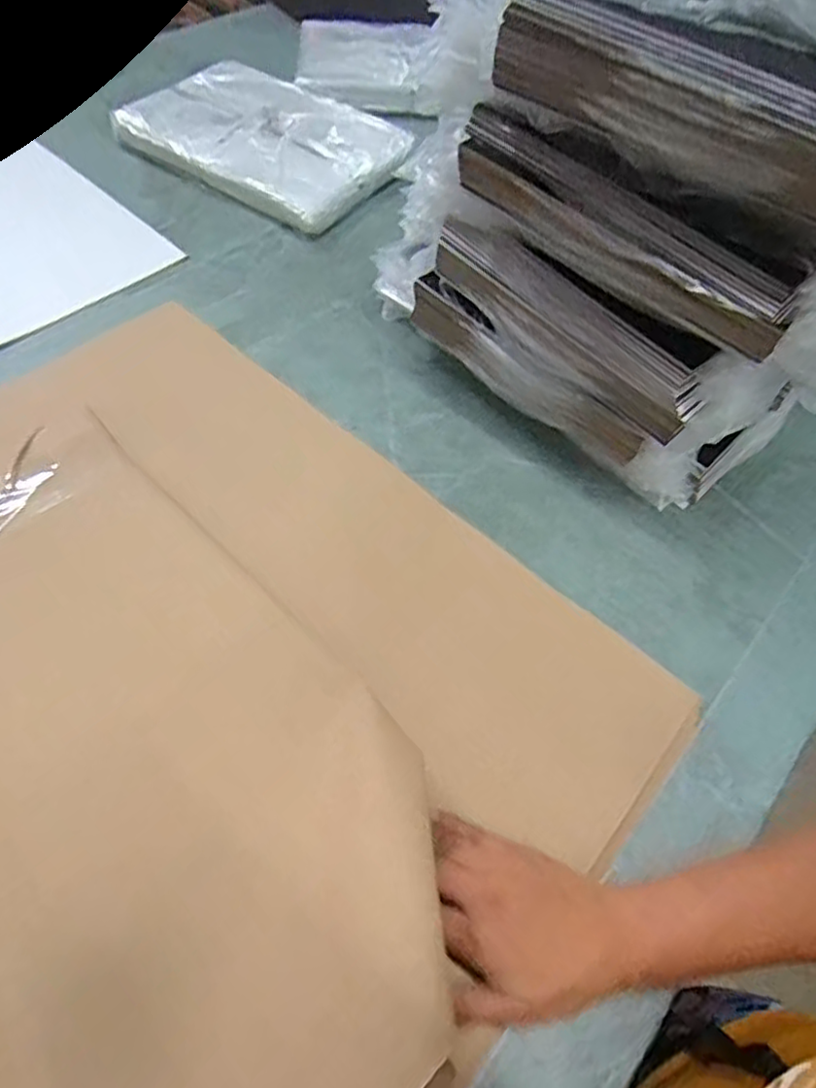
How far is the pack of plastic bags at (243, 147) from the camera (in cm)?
81.3
